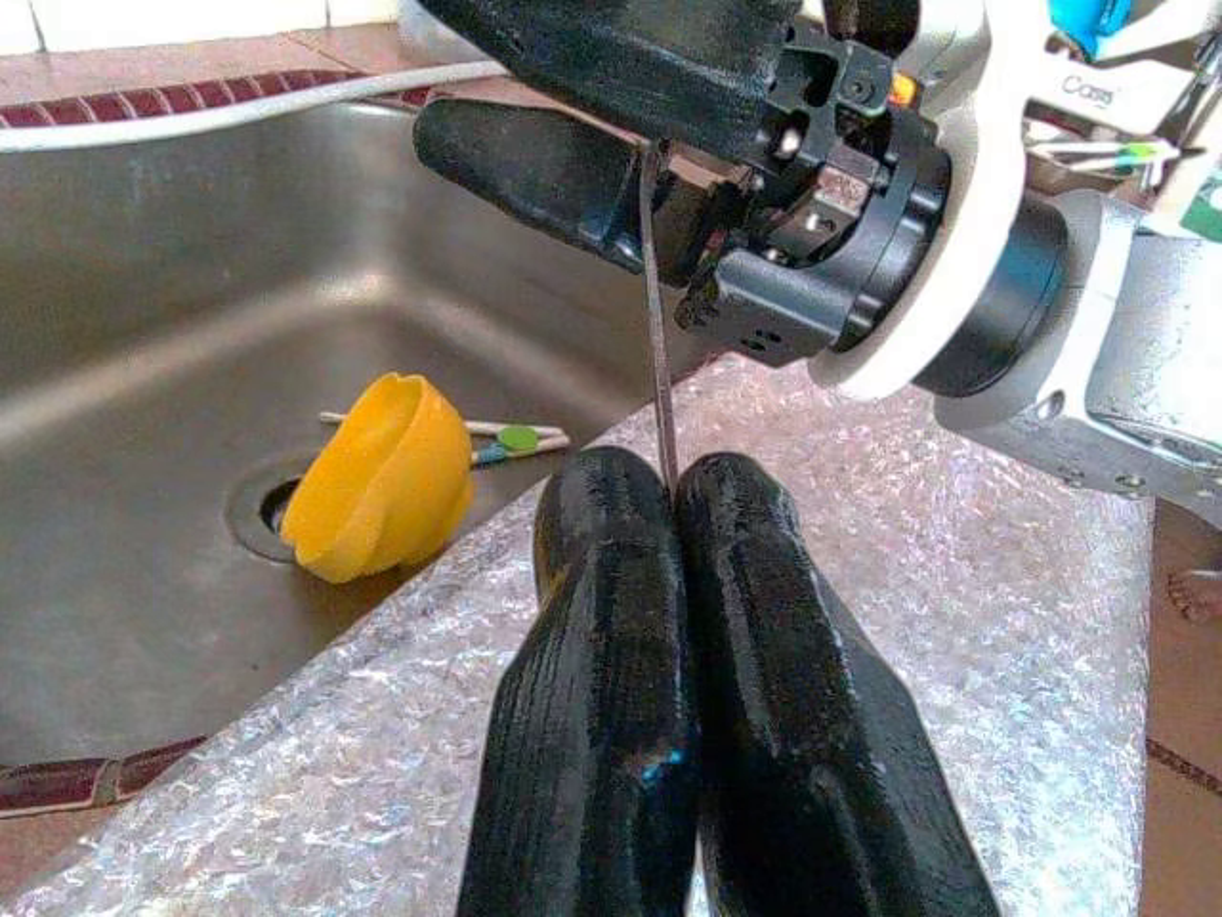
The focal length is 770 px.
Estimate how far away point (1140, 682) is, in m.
0.232
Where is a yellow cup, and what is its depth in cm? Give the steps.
Position in the image: (379, 501)
Edges: (324, 579), (449, 403)
Size in pixels = sqrt((449 - 324)**2 + (579 - 403)**2) = 216 px
Actual size ~ 10.6 cm
Distance = focal length * actual size / size in pixels = 770 * 10.6 / 216 = 37.8 cm
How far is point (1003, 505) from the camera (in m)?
0.279
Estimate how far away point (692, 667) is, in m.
0.065
